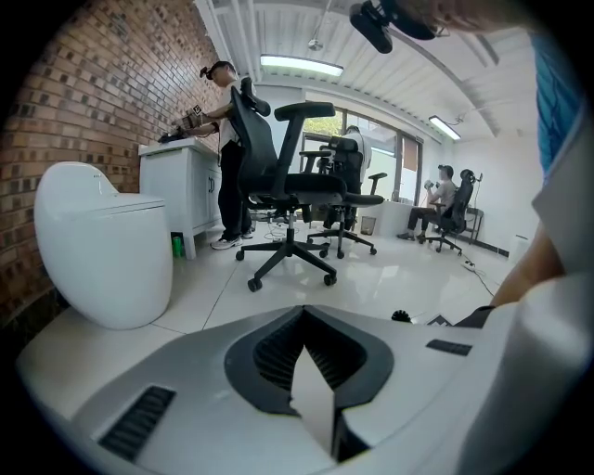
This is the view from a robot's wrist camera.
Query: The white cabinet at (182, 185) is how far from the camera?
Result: 27.8 inches
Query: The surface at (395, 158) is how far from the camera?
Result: 112.3 inches
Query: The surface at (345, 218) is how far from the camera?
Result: 49.6 inches
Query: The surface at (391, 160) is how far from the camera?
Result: 113.0 inches
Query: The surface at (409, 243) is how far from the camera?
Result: 66.2 inches
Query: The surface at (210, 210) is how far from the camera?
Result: 42.0 inches
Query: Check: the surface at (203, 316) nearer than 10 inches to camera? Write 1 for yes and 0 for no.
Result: 0
